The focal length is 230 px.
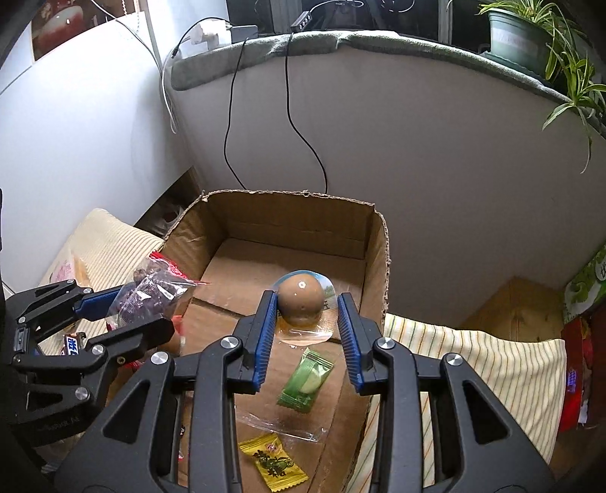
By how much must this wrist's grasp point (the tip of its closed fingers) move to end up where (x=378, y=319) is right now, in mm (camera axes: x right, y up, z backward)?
(40, -8, 9)

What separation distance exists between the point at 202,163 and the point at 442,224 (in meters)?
0.63

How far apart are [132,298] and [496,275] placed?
0.69 meters

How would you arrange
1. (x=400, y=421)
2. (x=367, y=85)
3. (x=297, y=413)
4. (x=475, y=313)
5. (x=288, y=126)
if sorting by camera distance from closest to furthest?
(x=400, y=421) < (x=297, y=413) < (x=367, y=85) < (x=288, y=126) < (x=475, y=313)

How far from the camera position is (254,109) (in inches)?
15.84

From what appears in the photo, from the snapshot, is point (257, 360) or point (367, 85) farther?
point (367, 85)

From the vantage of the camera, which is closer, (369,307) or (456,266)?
(369,307)

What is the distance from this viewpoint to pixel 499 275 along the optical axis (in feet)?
1.46

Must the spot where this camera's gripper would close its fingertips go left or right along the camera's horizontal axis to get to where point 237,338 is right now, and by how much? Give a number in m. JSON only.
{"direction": "left", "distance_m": 0.026}

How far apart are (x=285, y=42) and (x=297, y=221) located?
31.7cm

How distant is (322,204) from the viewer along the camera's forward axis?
0.18m

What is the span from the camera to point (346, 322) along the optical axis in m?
0.10

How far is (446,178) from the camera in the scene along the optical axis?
35.2cm

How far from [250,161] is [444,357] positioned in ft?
1.74

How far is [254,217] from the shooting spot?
0.712ft

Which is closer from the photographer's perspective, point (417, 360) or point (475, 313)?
point (417, 360)

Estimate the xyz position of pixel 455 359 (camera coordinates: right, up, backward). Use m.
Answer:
(0.054, -0.043, -0.062)

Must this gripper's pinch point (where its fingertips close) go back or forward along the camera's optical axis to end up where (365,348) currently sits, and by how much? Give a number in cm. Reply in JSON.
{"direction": "back", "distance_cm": 5.4}

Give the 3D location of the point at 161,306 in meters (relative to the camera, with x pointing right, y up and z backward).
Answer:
(-0.084, -0.040, -0.115)

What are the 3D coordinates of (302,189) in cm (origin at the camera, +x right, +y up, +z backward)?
(-0.5, 11.3, -51.9)

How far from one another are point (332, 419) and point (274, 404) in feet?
0.14

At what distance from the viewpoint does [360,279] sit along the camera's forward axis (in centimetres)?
19.5

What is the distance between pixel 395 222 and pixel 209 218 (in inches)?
15.53

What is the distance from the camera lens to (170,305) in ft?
0.39

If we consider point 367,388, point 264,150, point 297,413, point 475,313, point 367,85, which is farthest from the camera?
point 475,313

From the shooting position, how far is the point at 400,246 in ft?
1.73

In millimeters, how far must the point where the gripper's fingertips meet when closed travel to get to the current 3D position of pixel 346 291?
70
